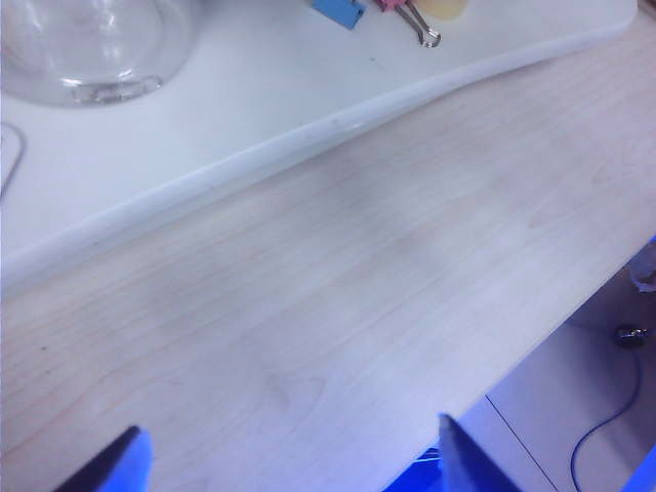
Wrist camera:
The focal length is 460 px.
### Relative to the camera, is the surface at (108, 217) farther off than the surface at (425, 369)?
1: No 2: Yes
1

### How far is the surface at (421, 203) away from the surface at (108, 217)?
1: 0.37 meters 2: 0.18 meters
2

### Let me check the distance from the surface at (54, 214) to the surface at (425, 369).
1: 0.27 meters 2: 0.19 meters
2

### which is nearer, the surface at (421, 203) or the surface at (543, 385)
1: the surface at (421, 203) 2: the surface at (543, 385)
1

